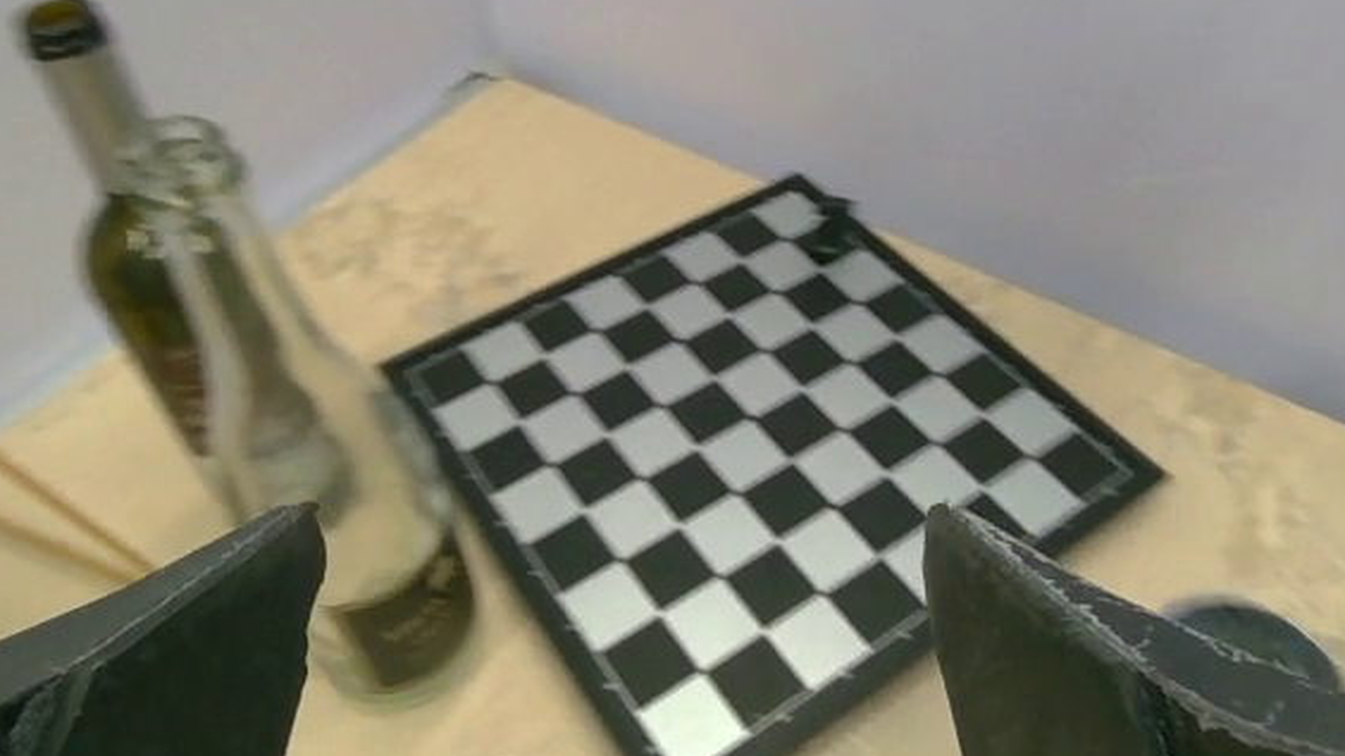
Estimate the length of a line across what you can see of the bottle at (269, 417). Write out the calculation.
Real size ~ 5.9 cm
Endpoints: (211, 446), (367, 369)
Size in the image = sqrt((367 - 211)**2 + (446 - 369)**2) = 174 px
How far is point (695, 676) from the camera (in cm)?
47.0
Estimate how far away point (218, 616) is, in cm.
11.3
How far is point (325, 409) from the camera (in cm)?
35.9
